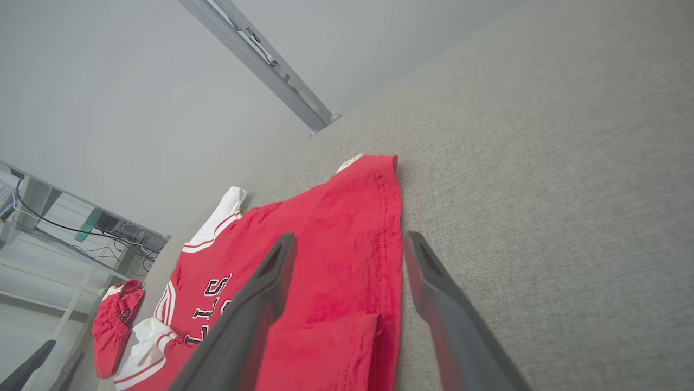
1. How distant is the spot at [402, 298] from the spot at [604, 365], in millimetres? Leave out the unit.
100
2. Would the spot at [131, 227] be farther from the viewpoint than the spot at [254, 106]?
yes
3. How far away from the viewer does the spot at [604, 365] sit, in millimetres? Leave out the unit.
105
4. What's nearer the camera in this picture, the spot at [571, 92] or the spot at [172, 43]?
spot at [571, 92]
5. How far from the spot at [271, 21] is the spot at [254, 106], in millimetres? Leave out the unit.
210
